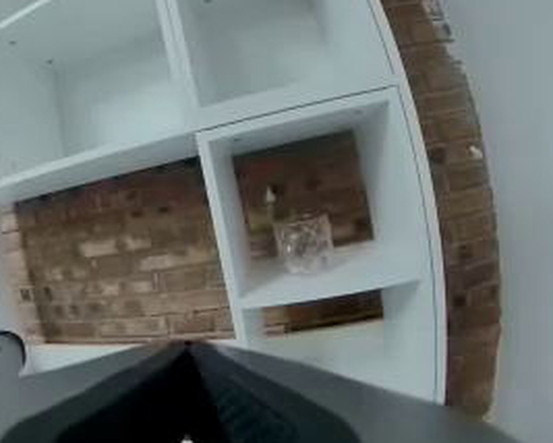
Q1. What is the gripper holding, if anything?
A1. Nothing that can be seen

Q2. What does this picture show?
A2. A white shelving unit stands against a brick wall, with a clear patterned glass in one of its compartments and dark gripper parts at the bottom of the view.

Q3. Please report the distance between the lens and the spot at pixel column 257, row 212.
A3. 74.3 cm

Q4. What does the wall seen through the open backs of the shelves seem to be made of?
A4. Brick

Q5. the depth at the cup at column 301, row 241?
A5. 48.7 cm

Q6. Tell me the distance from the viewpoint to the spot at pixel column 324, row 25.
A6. 58.9 cm

